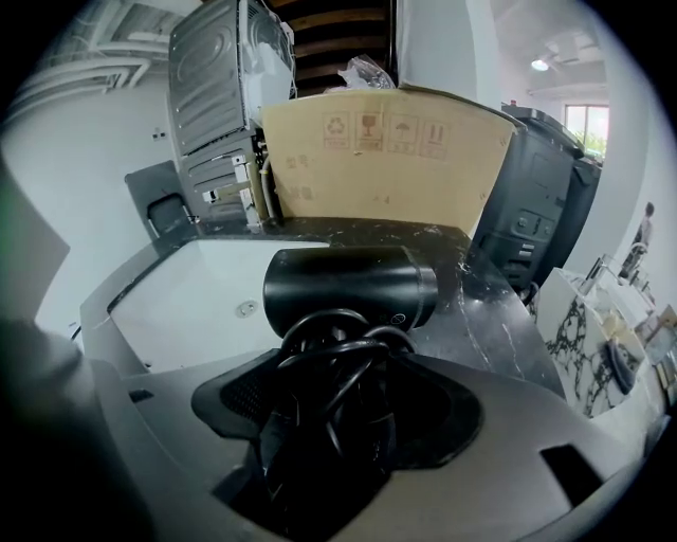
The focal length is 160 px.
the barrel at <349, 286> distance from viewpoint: 9.0 centimeters
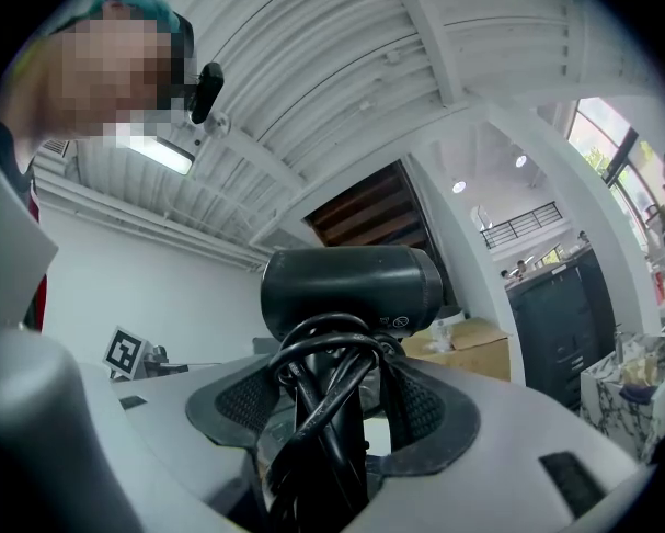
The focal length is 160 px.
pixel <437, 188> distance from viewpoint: 107.3 centimeters
